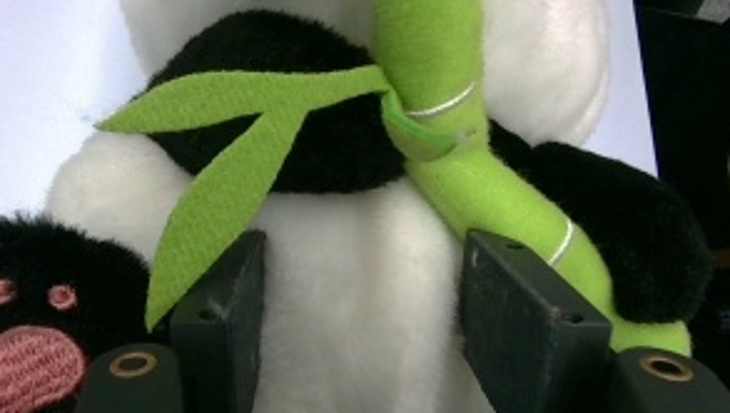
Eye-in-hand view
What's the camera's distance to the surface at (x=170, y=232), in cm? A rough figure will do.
9 cm
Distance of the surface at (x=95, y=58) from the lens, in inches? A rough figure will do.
9 in
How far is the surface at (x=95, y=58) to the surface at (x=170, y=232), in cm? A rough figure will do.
18 cm
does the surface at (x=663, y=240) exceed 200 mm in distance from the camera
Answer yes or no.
no
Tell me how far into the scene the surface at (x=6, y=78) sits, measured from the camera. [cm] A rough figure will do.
23 cm
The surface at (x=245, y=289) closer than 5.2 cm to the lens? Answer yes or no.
no
